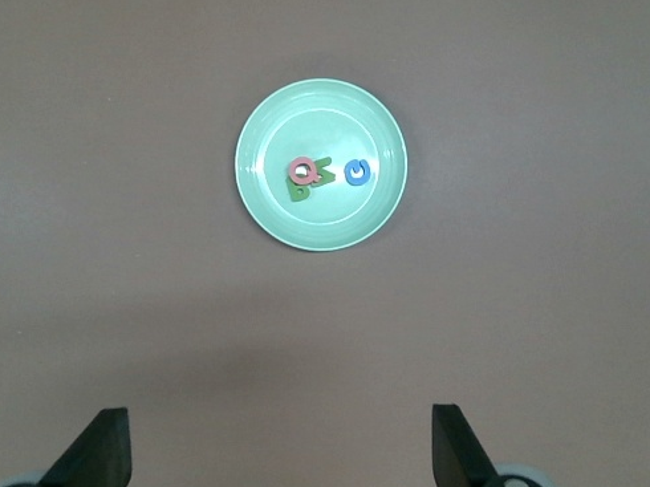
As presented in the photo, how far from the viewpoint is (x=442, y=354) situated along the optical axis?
2.036ft

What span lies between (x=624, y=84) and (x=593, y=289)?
24.9cm

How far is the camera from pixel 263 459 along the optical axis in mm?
622

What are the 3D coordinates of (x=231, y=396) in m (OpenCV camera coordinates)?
(-0.112, 0.183, 0.618)

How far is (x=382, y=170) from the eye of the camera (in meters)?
0.601

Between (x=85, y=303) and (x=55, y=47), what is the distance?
1.015 feet

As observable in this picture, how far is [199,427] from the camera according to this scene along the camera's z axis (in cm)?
61.9

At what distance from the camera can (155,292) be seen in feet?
2.007

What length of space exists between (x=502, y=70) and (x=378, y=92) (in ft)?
0.491

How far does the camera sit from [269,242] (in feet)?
2.006

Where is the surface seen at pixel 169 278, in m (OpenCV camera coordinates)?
(-0.187, 0.041, 0.611)

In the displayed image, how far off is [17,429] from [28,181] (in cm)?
30.0

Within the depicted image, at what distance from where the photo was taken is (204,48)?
600 millimetres

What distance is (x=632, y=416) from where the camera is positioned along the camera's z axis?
0.628m

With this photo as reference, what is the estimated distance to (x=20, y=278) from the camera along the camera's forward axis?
60.8cm

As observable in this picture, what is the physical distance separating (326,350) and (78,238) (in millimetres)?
326

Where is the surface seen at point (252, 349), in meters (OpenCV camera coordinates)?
(-0.087, 0.127, 0.616)

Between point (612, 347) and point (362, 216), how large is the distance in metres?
0.340
